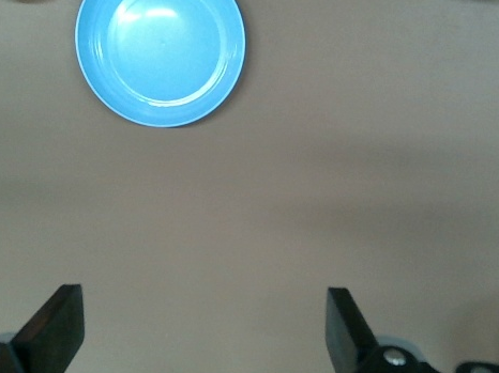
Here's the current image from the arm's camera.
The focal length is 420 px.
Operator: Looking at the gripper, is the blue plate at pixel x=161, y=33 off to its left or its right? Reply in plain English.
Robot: The answer is left.
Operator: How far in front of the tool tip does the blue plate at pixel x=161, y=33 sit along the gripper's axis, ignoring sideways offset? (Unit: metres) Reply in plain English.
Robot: 0.352 meters along the approach axis.
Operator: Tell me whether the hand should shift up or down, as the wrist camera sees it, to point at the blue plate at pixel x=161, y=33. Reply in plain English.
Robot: Head up to aim at the blue plate at pixel x=161, y=33.
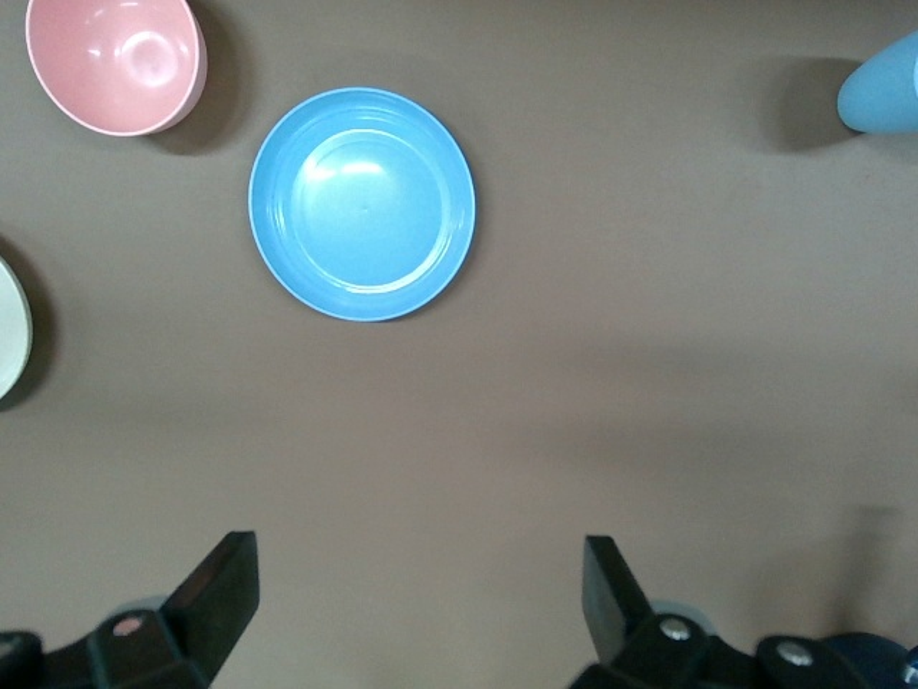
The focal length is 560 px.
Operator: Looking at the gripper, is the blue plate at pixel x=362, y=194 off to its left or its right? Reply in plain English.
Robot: The answer is left.
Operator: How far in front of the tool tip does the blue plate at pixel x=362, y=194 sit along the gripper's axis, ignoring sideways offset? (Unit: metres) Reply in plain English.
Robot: 0.354 meters along the approach axis.
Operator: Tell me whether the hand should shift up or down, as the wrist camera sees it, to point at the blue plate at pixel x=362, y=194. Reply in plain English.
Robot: Head up to aim at the blue plate at pixel x=362, y=194.
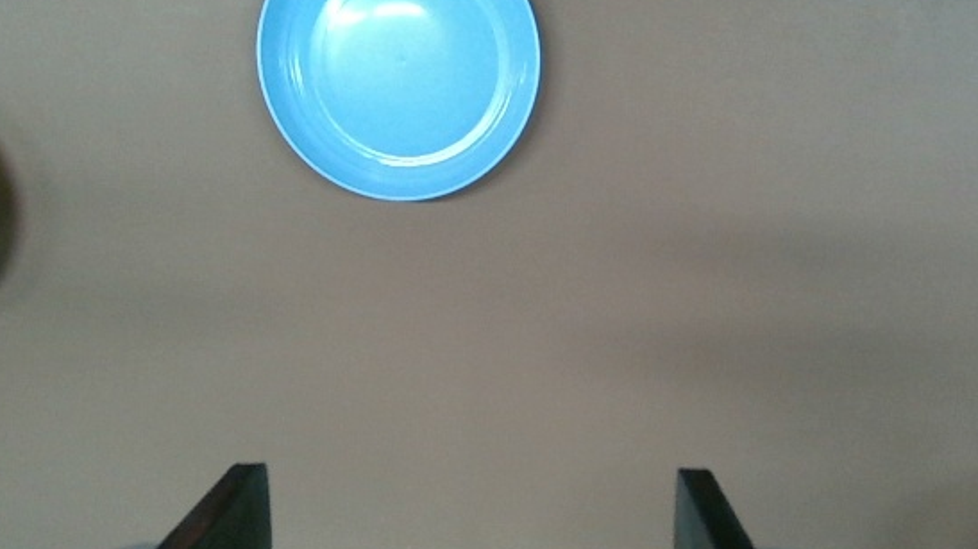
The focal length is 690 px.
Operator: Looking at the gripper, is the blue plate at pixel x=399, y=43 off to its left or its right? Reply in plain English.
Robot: The answer is left.
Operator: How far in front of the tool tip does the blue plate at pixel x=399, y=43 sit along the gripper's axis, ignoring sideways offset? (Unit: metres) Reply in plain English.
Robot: 0.352 meters along the approach axis.
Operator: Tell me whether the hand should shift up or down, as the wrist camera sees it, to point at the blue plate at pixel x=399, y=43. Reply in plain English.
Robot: Head up to aim at the blue plate at pixel x=399, y=43.
